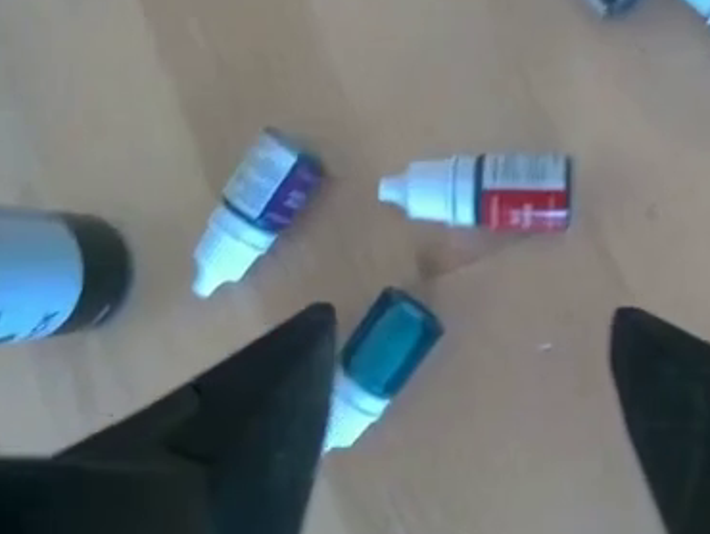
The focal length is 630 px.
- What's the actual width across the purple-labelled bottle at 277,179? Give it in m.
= 0.017
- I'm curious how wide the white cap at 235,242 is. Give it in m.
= 0.014
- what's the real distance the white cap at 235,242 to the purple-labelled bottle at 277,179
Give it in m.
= 0.020
